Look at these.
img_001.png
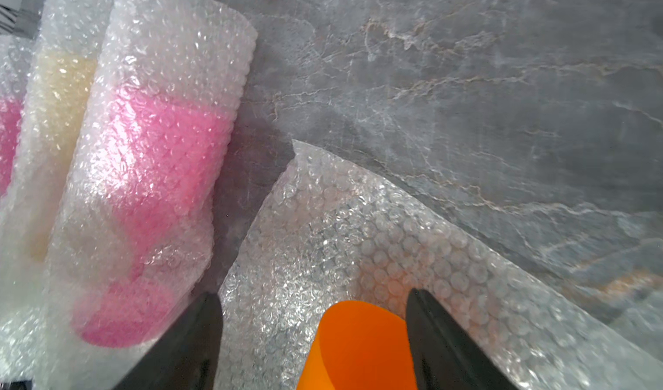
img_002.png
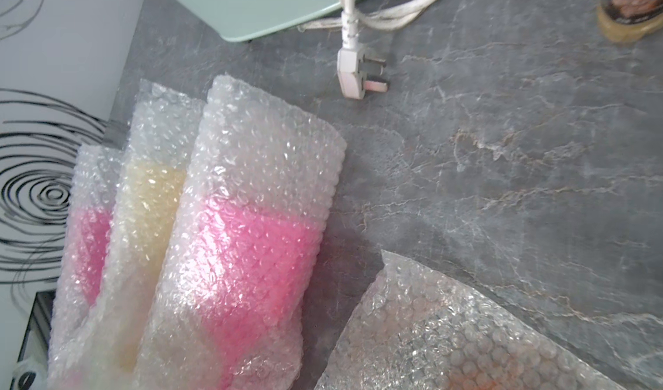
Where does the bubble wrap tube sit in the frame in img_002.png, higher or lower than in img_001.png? Lower
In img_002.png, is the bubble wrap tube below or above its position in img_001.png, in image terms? Below
